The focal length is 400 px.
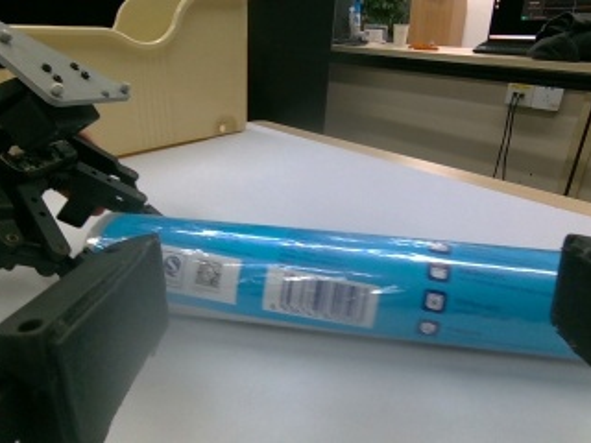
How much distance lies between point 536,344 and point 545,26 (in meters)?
1.449

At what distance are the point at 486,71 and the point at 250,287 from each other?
1415 millimetres

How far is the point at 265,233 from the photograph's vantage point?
231 millimetres

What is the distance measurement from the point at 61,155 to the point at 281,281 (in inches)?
6.12

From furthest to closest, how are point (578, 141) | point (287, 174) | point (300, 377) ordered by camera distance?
point (578, 141), point (287, 174), point (300, 377)

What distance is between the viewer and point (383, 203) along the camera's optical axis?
1.329 feet

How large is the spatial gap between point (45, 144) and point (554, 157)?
4.809ft

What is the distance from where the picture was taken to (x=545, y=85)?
4.001ft

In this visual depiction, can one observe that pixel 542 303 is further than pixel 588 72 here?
No

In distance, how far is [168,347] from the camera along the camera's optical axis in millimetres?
233

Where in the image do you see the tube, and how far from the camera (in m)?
(346, 287), 0.207 m

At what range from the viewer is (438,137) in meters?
1.537

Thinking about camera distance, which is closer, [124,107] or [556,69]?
[124,107]

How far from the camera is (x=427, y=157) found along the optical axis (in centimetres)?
160.0

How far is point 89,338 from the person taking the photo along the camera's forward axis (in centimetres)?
6.6

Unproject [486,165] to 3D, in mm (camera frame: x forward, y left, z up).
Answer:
(1437, -707, 208)

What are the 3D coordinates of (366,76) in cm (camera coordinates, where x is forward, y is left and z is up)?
(169.4, -30.6, 61.9)

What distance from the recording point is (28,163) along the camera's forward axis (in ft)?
0.763
